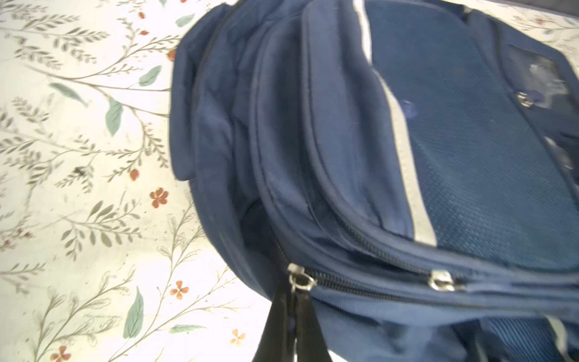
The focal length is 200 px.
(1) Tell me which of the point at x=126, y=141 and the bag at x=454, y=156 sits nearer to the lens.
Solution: The bag at x=454, y=156.
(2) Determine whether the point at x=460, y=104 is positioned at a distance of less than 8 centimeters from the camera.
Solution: No.
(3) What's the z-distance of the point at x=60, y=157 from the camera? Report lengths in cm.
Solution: 18.4 centimeters.
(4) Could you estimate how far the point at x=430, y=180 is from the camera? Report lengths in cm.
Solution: 9.1 centimeters.
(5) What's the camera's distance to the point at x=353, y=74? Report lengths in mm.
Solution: 106 millimeters.
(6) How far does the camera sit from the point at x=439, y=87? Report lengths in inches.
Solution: 5.3 inches.
